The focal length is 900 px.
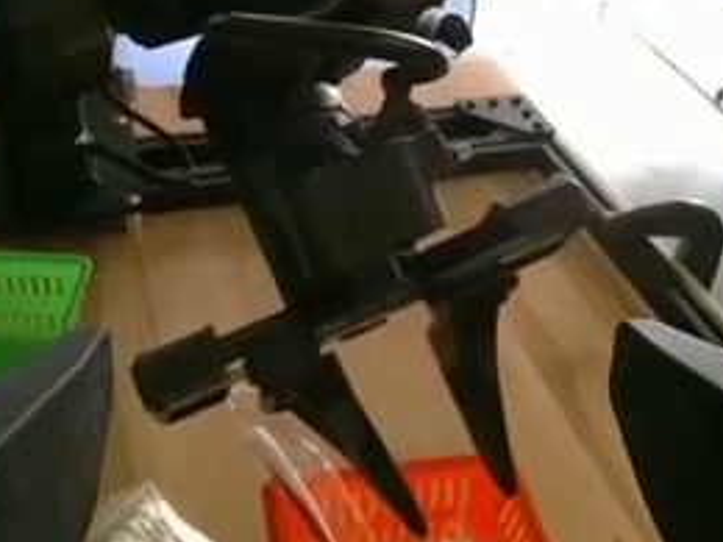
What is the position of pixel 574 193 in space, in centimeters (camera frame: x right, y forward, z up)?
(7.8, 34.0, 3.0)

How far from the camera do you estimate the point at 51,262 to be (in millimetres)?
490

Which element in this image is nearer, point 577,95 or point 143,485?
point 143,485

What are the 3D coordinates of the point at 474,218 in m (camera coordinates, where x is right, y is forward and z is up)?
(0.078, 0.645, 0.039)

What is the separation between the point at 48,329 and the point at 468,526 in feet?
0.852

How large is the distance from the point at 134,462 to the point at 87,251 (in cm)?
18.0

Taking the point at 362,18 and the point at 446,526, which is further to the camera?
the point at 446,526

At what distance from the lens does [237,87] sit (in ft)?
1.115

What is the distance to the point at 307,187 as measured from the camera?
315mm

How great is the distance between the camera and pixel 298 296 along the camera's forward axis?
0.326m

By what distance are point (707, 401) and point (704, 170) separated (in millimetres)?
2401

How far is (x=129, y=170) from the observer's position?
0.624 m

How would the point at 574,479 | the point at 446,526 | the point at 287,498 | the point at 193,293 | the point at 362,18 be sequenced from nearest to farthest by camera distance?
the point at 362,18
the point at 287,498
the point at 446,526
the point at 574,479
the point at 193,293

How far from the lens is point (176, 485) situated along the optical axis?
1.484 feet

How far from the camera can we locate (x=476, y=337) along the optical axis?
33.4 cm

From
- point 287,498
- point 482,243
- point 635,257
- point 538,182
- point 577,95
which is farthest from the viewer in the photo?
point 577,95

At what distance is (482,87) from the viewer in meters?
0.765

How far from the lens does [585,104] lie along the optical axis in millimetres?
2550

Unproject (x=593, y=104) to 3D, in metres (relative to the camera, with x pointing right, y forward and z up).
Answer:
(0.648, 2.554, 0.474)

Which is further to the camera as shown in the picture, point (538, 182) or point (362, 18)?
point (538, 182)

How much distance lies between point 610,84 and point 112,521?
2.471 meters

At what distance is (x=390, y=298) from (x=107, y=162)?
366 mm

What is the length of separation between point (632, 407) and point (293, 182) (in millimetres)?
229
